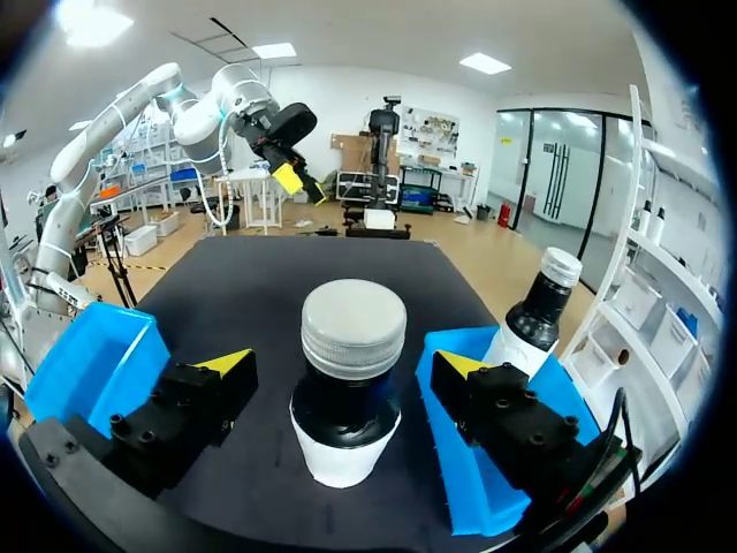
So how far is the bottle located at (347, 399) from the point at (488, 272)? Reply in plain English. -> As the crow flies, the bottle located at (347, 399) to the point at (488, 272) is 2.55 m.
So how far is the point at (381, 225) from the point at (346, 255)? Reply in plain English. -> As the crow flies, the point at (381, 225) to the point at (346, 255) is 1.98 m.
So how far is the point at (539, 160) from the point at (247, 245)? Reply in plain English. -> As the crow flies, the point at (539, 160) to the point at (247, 245) is 4.31 m.
